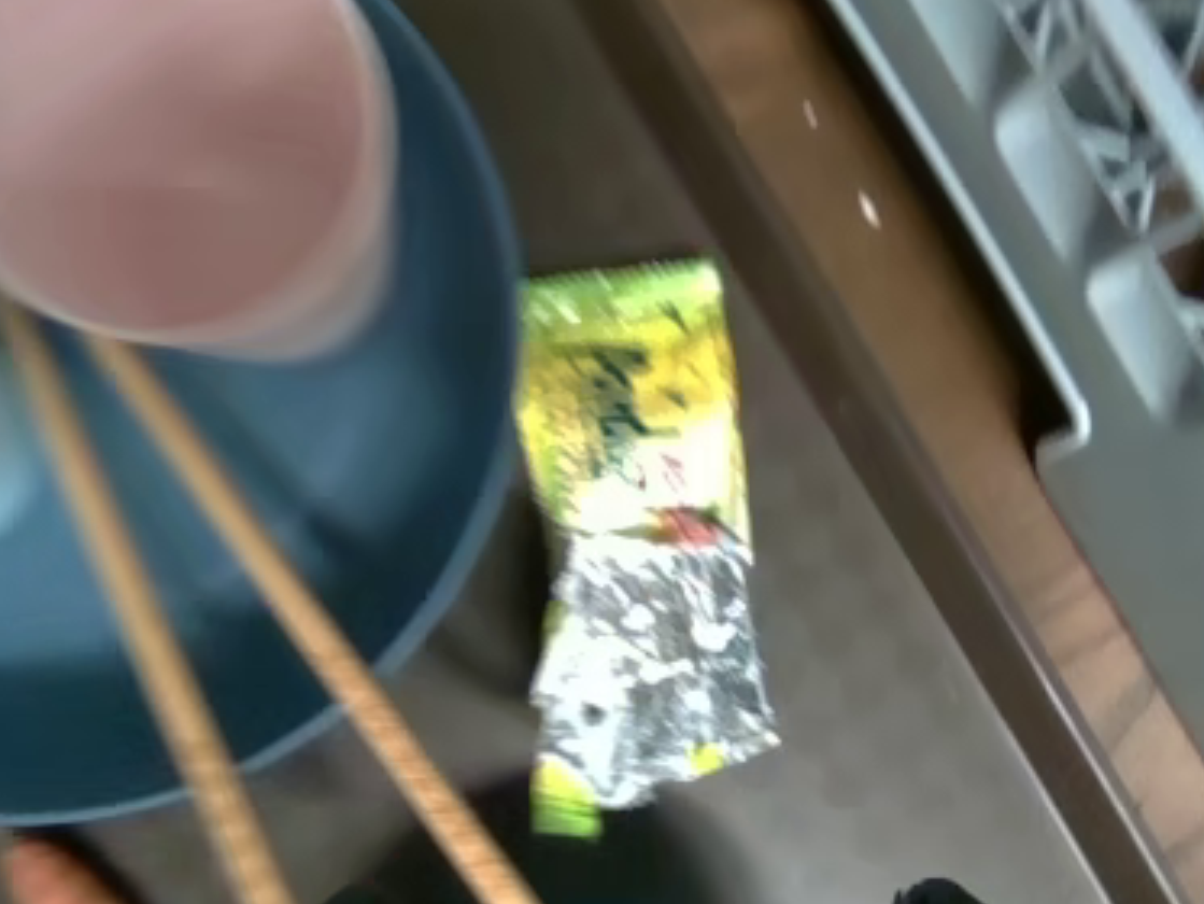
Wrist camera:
If you stood in front of the camera, facing it, which way, left or right, would you turn your head to look straight at the pink cup?
Answer:
Right.
If the camera pans left, does the pink cup leave the frame later or earlier than whatever is at the centre right now?
Answer:
Later.
